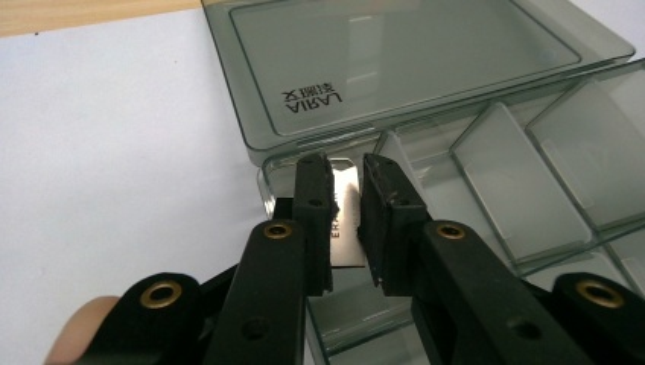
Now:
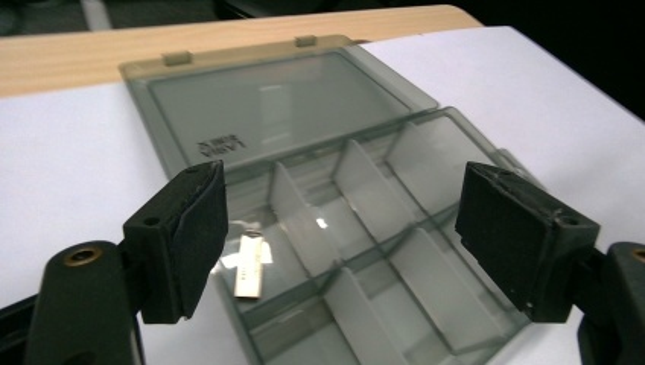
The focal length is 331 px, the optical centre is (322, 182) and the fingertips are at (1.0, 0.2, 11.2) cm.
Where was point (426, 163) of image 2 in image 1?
[604, 143]
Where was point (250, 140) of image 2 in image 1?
[345, 90]
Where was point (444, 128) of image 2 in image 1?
[638, 88]
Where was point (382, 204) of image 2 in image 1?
[530, 200]
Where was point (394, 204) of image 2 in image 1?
[553, 205]
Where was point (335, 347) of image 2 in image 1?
out of view
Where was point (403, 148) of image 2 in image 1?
[567, 114]
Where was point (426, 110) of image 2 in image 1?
[611, 60]
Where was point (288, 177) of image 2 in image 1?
[402, 150]
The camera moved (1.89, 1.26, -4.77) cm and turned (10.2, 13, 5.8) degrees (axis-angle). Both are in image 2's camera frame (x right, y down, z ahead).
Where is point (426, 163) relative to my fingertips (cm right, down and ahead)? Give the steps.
In image 1: (604, 143)
Lens distortion: small
With the camera's turn undone = (604, 143) rotated by (-10.2, -13, -5.8) degrees = (490, 183)
Disparity in x = 490 - 426 = 64 px
Pixels from centre = 490 - 322 = 168 px
Depth = (focal length × move right - pixels from centre × move ahead) / disparity = (331 × 1.89 - 168 × (-4.77)) / 64 = (625.59 - (-801.36)) / 64 = 1426.95 / 64 = 22.3 cm
Right of the camera = (x - centre x) × depth / focal length = (426 - 322) × 22.3 / 331 = 7.0 cm
Down from the camera = (y - centre y) × depth / focal length = (163 - 182) × 22.3 / 331 = -1.3 cm
Offset = (right, down, depth) - fingertips = (7.0, -1.3, 22.3) - (1.0, 0.2, 11.2) = (6.0, -1.5, 11.1) cm
Between the fingers? no
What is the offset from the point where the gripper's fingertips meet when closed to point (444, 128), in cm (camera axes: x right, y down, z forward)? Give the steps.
In image 1: (638, 88)
Lens distortion: small
With the camera's turn undone = (638, 88) rotated by (-10.2, -13, -5.8) degrees = (505, 137)
Disparity in x = 505 - 444 = 61 px
Pixels from centre = 505 - 322 = 183 px
Depth = (focal length × move right - pixels from centre × move ahead) / disparity = (331 × 1.89 - 183 × (-4.77)) / 61 = (625.59 - (-872.91)) / 61 = 1498.5 / 61 = 24.6 cm
Right of the camera = (x - centre x) × depth / focal length = (444 - 322) × 24.6 / 331 = 9.1 cm
Down from the camera = (y - centre y) × depth / focal length = (128 - 182) × 24.6 / 331 = -4.0 cm
Offset = (right, down, depth) - fingertips = (9.1, -4.0, 24.6) - (1.0, 0.2, 11.2) = (8.1, -4.2, 13.4) cm
Between the fingers? no
